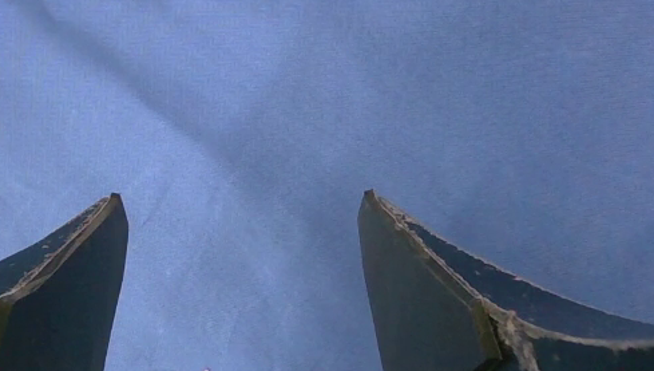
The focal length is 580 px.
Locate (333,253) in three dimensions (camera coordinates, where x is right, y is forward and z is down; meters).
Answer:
(0.002, 0.207, 0.024)

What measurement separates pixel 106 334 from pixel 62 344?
3.2cm

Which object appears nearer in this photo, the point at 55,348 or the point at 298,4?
the point at 55,348

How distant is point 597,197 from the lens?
195mm

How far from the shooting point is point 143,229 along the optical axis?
0.218 metres

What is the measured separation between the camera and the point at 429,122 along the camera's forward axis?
0.204 metres

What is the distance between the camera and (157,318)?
21.6cm

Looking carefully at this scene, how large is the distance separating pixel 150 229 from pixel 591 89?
0.530 feet

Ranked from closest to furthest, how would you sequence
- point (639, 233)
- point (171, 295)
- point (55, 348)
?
point (55, 348)
point (639, 233)
point (171, 295)

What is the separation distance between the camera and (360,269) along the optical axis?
206mm

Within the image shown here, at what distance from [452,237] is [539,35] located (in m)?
0.073

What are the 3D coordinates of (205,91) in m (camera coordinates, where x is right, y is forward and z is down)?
(-0.047, 0.217, -0.036)

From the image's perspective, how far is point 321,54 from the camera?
0.211m

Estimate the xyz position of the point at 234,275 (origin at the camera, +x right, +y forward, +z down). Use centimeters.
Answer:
(-3.4, 21.2, 3.3)

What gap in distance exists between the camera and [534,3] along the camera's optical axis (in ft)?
0.659

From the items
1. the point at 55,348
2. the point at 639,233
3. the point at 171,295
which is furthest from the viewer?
the point at 171,295

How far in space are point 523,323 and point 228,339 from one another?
15.6 centimetres

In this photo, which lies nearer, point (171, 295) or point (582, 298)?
point (582, 298)

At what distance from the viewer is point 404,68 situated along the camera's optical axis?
0.677ft

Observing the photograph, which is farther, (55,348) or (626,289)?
(626,289)

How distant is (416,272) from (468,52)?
0.396 feet

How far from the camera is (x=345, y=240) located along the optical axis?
207mm

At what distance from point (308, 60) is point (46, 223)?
0.409 feet
